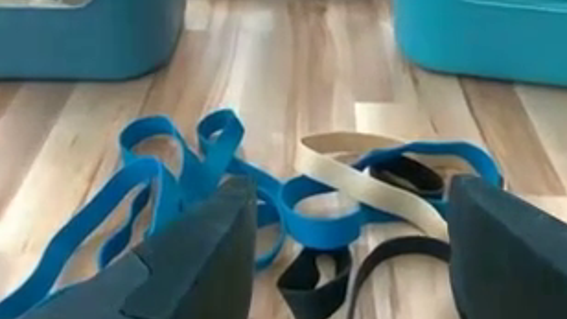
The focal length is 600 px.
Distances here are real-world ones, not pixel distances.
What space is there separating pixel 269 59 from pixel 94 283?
1.496 feet

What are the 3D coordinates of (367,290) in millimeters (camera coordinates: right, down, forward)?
(46, 70, 328)

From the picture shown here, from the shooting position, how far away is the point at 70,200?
386 millimetres

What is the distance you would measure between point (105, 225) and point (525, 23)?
0.326 m

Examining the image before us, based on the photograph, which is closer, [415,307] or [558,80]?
[415,307]

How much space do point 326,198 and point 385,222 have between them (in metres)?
0.040

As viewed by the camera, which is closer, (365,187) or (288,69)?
(365,187)

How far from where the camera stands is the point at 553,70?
458mm

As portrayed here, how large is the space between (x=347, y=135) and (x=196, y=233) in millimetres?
334

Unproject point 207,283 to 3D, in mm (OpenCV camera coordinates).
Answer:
(-9, 14, 72)

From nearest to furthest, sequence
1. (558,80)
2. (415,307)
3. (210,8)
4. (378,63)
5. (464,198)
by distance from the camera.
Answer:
(464,198) < (415,307) < (558,80) < (378,63) < (210,8)

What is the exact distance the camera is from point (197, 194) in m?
0.356

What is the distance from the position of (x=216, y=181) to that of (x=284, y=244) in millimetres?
59

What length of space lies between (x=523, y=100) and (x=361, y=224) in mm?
197

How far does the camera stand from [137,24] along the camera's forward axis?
0.456 m

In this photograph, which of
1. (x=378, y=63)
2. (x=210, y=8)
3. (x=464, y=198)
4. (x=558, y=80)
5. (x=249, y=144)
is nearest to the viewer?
(x=464, y=198)

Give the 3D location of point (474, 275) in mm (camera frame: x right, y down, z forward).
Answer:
(30, 18, 95)

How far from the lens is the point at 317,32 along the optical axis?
0.550m

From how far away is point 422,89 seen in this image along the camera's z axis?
47.6 cm

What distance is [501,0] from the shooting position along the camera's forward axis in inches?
23.30

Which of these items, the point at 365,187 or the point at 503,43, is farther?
the point at 503,43

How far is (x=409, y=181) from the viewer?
37.1 centimetres

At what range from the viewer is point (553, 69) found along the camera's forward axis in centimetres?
45.7
